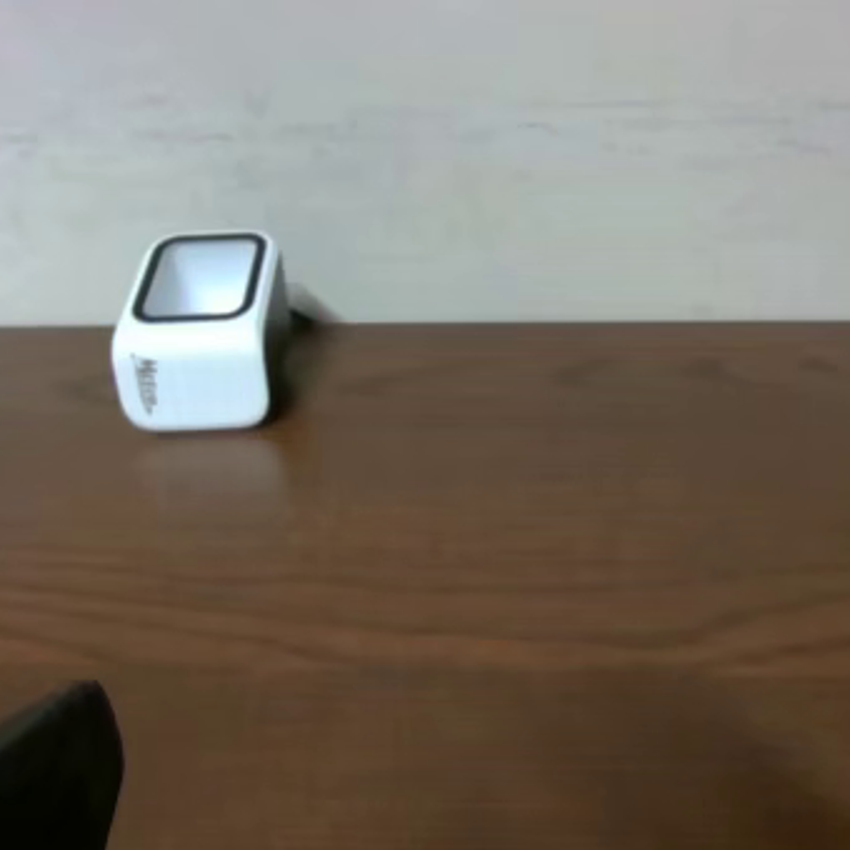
Prompt: Please say if the white rounded barcode scanner is on the left or right of the tool.
Response: left

Prompt: How far does the TCP still need to travel forward to reach the level of the white rounded barcode scanner?
Response: 36.3 cm

